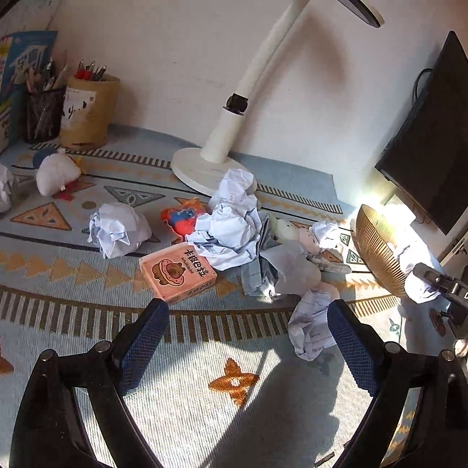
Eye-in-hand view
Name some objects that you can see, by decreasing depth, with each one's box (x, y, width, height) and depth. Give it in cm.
1. white desk lamp: [171, 0, 213, 196], 34.8 cm
2. woven basket: [353, 204, 55, 94], 33.5 cm
3. crumpled white paper: [309, 221, 31, 30], 33.2 cm
4. white plush toy: [273, 219, 27, 24], 29.7 cm
5. brown pen holder: [60, 75, 60, 75], 22.5 cm
6. crumpled white paper: [260, 240, 61, 56], 20.8 cm
7. crumpled white paper: [287, 290, 49, 71], 19.2 cm
8. crumpled white paper: [185, 170, 77, 101], 18.3 cm
9. crumpled white paper: [87, 203, 65, 55], 15.8 cm

